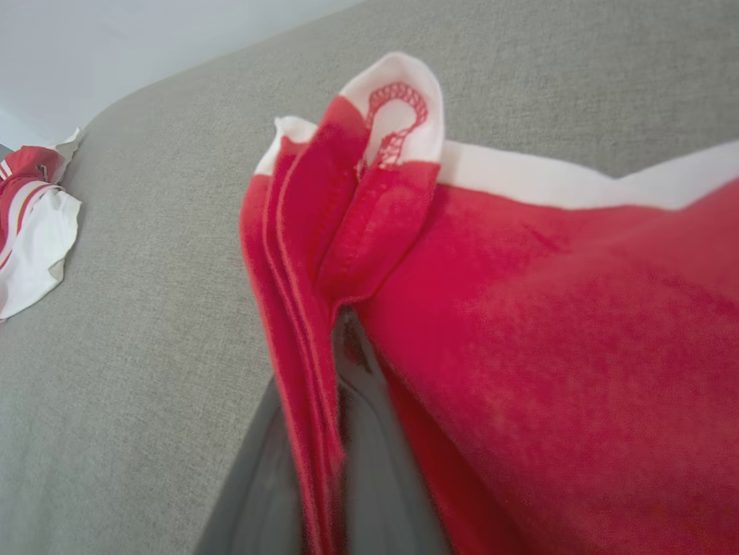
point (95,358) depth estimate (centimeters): 21.7
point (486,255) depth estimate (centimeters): 12.4
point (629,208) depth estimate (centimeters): 11.3
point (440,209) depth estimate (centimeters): 13.4
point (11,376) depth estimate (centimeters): 28.1
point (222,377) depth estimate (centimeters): 16.0
